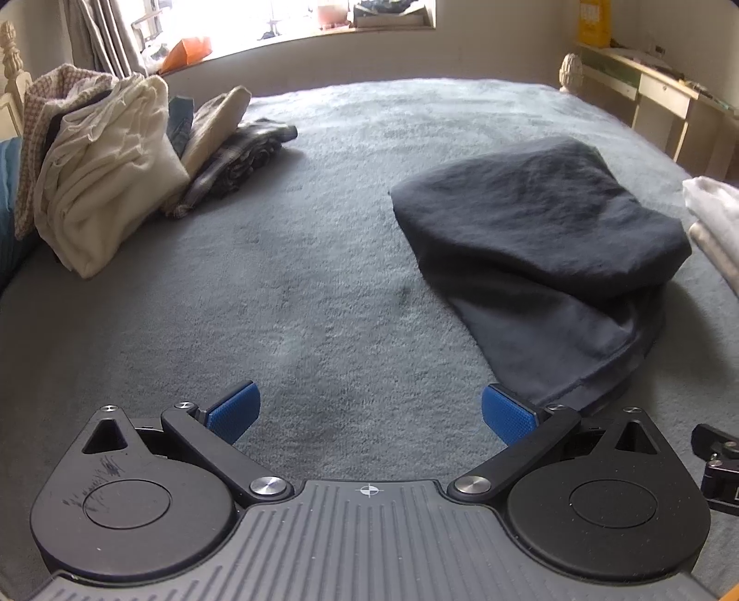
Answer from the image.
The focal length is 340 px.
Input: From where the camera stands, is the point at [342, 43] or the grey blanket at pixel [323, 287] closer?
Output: The grey blanket at pixel [323, 287]
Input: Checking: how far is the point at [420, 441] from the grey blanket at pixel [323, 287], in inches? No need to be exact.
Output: 6 in
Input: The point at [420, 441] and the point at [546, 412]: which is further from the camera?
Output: The point at [420, 441]
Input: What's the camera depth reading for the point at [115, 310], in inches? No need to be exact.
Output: 11 in
